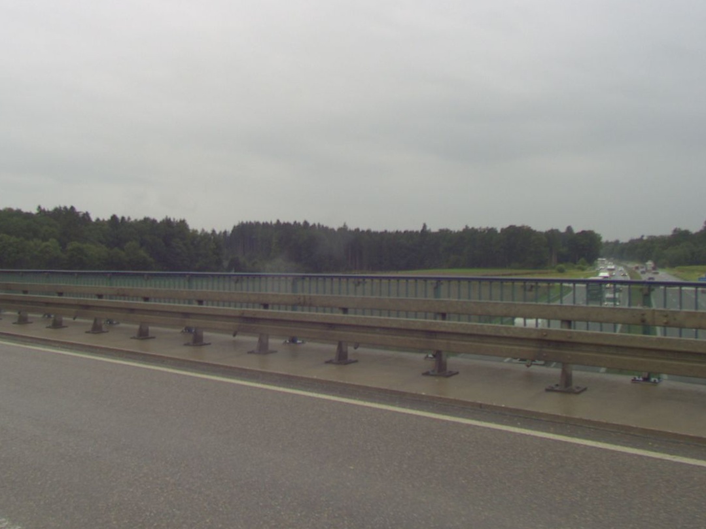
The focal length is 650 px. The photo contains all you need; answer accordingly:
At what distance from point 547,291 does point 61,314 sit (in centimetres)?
830

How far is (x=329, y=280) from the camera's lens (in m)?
9.25

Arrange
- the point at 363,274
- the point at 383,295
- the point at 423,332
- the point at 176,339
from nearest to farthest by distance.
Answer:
the point at 423,332 < the point at 383,295 < the point at 363,274 < the point at 176,339

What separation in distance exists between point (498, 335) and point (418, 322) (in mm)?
855

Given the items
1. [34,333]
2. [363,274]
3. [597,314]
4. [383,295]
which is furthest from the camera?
[34,333]

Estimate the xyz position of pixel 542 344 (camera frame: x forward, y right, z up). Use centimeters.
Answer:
(660, 180, -75)

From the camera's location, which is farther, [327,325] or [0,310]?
[0,310]

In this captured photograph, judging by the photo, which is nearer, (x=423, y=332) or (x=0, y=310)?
(x=423, y=332)

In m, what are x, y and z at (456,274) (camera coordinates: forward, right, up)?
(8.23, 1.24, -0.12)

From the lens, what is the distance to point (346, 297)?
9.12m

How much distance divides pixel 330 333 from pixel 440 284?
151 cm

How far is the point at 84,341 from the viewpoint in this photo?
33.5ft

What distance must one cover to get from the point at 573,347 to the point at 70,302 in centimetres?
841

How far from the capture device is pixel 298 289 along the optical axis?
9.52 meters

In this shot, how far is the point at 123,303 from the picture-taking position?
1020 cm

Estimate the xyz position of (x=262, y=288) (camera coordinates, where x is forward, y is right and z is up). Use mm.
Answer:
(9916, -1392, -359)

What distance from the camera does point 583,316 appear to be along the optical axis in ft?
21.4

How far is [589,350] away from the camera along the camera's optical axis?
244 inches

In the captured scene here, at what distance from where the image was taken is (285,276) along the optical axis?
973 cm

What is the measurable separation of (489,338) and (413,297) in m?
1.78

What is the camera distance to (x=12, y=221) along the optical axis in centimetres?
1105

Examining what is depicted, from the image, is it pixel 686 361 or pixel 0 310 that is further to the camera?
pixel 0 310

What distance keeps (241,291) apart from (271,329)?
977 mm
